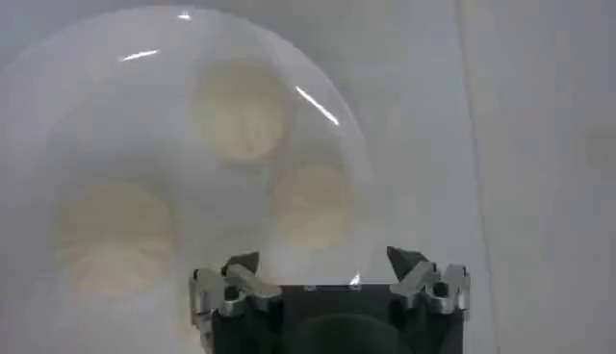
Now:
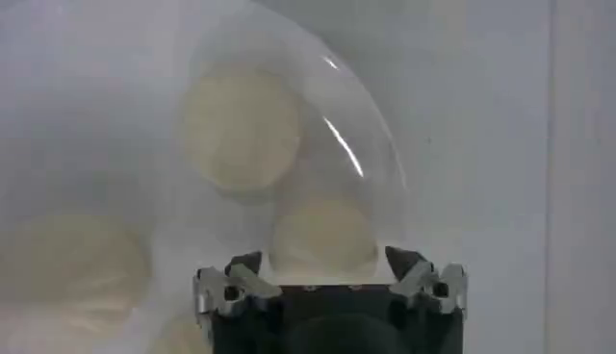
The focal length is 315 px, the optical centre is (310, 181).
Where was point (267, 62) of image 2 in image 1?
[255, 64]
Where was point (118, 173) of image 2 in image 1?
[146, 154]
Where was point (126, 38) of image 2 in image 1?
[149, 50]
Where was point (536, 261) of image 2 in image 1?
[472, 212]
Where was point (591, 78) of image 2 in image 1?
[492, 71]
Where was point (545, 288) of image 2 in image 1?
[482, 233]
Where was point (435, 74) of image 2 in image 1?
[379, 71]
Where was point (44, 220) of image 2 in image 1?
[90, 193]
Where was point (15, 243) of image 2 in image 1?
[69, 212]
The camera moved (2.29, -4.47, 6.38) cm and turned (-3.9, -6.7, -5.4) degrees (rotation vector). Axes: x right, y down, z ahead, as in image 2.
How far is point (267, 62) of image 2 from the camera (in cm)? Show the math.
Match in image 1: (255, 64)
Lens distortion: small
Without the rotation = (255, 64) rotated by (3.9, 6.7, 5.4) degrees = (304, 37)
Shift in x = 304 - 267 = 37 px
Pixels from centre = 304 - 310 = -6 px
Depth = (focal length * move right - pixels from centre * move ahead) / shift = (315 * 2.29 - (-6) * 6.38) / 37 = (721.35 - (-38.28)) / 37 = 759.63 / 37 = 20.5 cm
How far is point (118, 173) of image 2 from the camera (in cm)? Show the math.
Match in image 1: (146, 154)
Lens distortion: small
Without the rotation = (146, 154) rotated by (3.9, 6.7, 5.4) degrees = (193, 121)
Shift in x = 193 - 118 = 75 px
Pixels from centre = 193 - 310 = -117 px
Depth = (focal length * move right - pixels from centre * move ahead) / shift = (315 * 2.29 - (-117) * 6.38) / 75 = (721.35 - (-746.46)) / 75 = 1467.81 / 75 = 19.6 cm
